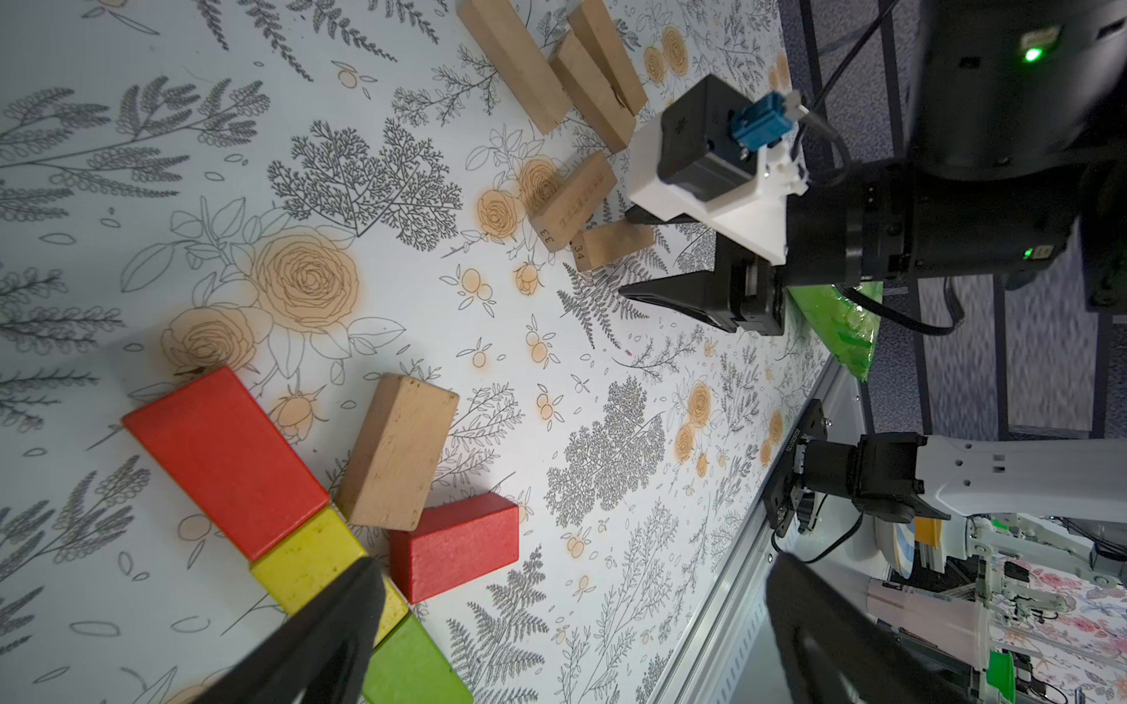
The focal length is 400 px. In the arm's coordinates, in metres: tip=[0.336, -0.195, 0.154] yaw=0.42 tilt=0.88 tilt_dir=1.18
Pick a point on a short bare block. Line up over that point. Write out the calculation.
Short bare block: pixel (395, 455)
Going straight down, the gripper lands at: (411, 490)
Error right in the image ≈ -0.008 m
Error up in the image ≈ 0.014 m
Image right, in the arm's axes = (cos(yaw), sin(yaw)) = (cos(0.42), sin(0.42)) = (0.913, 0.408)
Image up, in the arm's axes = (-sin(yaw), cos(yaw)) = (-0.408, 0.913)
Move = error right × image right + error up × image up = -0.008 × (0.913, 0.408) + 0.014 × (-0.408, 0.913) = (-0.013, 0.010) m
Goal = tip + move = (0.336, -0.195) + (-0.013, 0.010) = (0.323, -0.185) m
Length of the move = √((-0.013)² + 0.010²) = 0.016 m
Already lined up (within 0.02 m)? 0.016 < 0.02, so yes
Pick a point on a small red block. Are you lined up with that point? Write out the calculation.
Small red block: pixel (454, 546)
Going straight down, the gripper lands at: (411, 490)
Error right in the image ≈ 0.021 m
Error up in the image ≈ -0.028 m
Image right, in the arm's axes = (cos(yaw), sin(yaw)) = (cos(0.42), sin(0.42)) = (0.913, 0.408)
Image up, in the arm's axes = (-sin(yaw), cos(yaw)) = (-0.408, 0.913)
Move = error right × image right + error up × image up = 0.021 × (0.913, 0.408) + (-0.028) × (-0.408, 0.913) = (0.031, -0.017) m
Goal = tip + move = (0.336, -0.195) + (0.031, -0.017) = (0.367, -0.212) m
Length of the move = √(0.031² + (-0.017)²) = 0.035 m
Lined up (within 0.02 m)? 0.035 ≥ 0.02, so no
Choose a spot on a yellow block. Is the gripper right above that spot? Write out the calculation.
Yellow block: pixel (304, 564)
Going straight down, the gripper lands at: (411, 490)
Error right in the image ≈ -0.039 m
Error up in the image ≈ -0.020 m
Image right, in the arm's axes = (cos(yaw), sin(yaw)) = (cos(0.42), sin(0.42)) = (0.913, 0.408)
Image up, in the arm's axes = (-sin(yaw), cos(yaw)) = (-0.408, 0.913)
Move = error right × image right + error up × image up = -0.039 × (0.913, 0.408) + (-0.020) × (-0.408, 0.913) = (-0.027, -0.034) m
Goal = tip + move = (0.336, -0.195) + (-0.027, -0.034) = (0.309, -0.229) m
Length of the move = √((-0.027)² + (-0.034)²) = 0.043 m
Lined up (within 0.02 m)? 0.043 ≥ 0.02, so no
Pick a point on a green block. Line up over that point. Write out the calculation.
Green block: pixel (416, 670)
Going straight down, the gripper lands at: (411, 490)
Error right in the image ≈ 0.005 m
Error up in the image ≈ -0.074 m
Image right, in the arm's axes = (cos(yaw), sin(yaw)) = (cos(0.42), sin(0.42)) = (0.913, 0.408)
Image up, in the arm's axes = (-sin(yaw), cos(yaw)) = (-0.408, 0.913)
Move = error right × image right + error up × image up = 0.005 × (0.913, 0.408) + (-0.074) × (-0.408, 0.913) = (0.035, -0.066) m
Goal = tip + move = (0.336, -0.195) + (0.035, -0.066) = (0.371, -0.261) m
Length of the move = √(0.035² + (-0.066)²) = 0.075 m
Already lined up (within 0.02 m)? 0.075 ≥ 0.02, so no
